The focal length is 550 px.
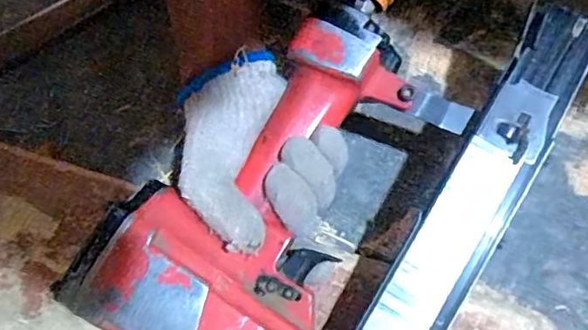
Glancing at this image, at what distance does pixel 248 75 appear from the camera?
36.1 cm

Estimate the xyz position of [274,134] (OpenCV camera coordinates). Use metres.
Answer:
(-0.014, -0.021, 0.354)

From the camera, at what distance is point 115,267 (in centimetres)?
32.4

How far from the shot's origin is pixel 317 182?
0.34m

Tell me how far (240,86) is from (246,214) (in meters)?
0.09

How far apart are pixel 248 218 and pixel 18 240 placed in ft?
0.66

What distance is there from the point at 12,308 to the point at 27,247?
45 mm

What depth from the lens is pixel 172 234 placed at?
0.34 m

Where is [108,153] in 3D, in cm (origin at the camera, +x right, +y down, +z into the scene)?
(-15.4, -1.0, 44.2)

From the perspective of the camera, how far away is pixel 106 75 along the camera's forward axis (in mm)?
450

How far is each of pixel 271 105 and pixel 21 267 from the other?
22.5 centimetres

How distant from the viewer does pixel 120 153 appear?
443 mm

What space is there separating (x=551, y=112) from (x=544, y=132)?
1.4 cm

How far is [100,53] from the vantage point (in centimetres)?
44.9

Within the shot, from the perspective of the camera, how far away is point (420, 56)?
1.542ft

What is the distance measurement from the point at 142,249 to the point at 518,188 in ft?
0.76

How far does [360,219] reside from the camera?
0.44 metres

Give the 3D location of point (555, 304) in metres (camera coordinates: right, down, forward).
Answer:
(0.190, 0.101, 0.422)
